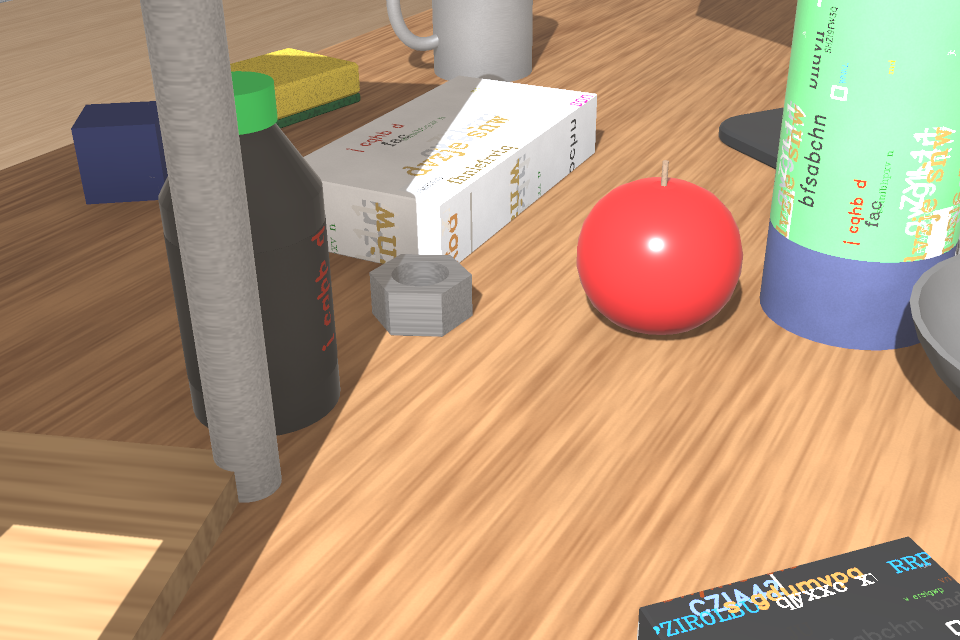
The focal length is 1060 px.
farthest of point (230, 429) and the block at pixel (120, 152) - The block at pixel (120, 152)
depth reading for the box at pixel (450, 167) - 52.3cm
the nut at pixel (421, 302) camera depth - 44.3cm
